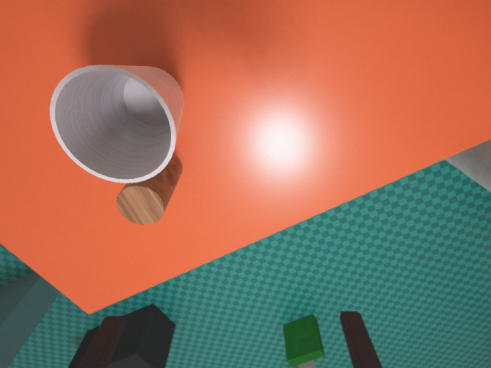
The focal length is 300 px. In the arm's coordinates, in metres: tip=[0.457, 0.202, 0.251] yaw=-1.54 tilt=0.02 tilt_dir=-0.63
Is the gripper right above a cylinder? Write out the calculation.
Cylinder: pixel (149, 195)
Spot straight below the gripper: (242, 155)
Offset right in the image ≈ -0.069 m
Offset up in the image ≈ 0.000 m
Image right, in the arm's axes = (cos(yaw), sin(yaw)) = (cos(-1.54), sin(-1.54)) = (0.031, -1.000)
Image up, in the arm's axes = (-sin(yaw), cos(yaw)) = (1.000, 0.031)
Move = offset right × image right + offset up × image up = -0.069 × (0.031, -1.000) + 0.000 × (1.000, 0.031) = (-0.002, 0.069) m
Target = tip + move = (0.457, 0.202) + (-0.002, 0.069) = (0.455, 0.271) m
Distance to move = √((-0.002)² + 0.069²) = 0.069 m
Lined up (within 0.02 m)? 0.069 ≥ 0.02, so no
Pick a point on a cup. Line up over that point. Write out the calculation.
Cup: pixel (118, 120)
Spot straight below the gripper: (242, 155)
Offset right in the image ≈ -0.101 m
Offset up in the image ≈ 0.045 m
Image right, in the arm's axes = (cos(yaw), sin(yaw)) = (cos(-1.54), sin(-1.54)) = (0.031, -1.000)
Image up, in the arm's axes = (-sin(yaw), cos(yaw)) = (1.000, 0.031)
Move = offset right × image right + offset up × image up = -0.101 × (0.031, -1.000) + 0.045 × (1.000, 0.031) = (0.042, 0.102) m
Target = tip + move = (0.457, 0.202) + (0.042, 0.102) = (0.499, 0.304) m
Distance to move = √(0.042² + 0.102²) = 0.110 m
Lined up already (within 0.02 m)? 0.110 ≥ 0.02, so no
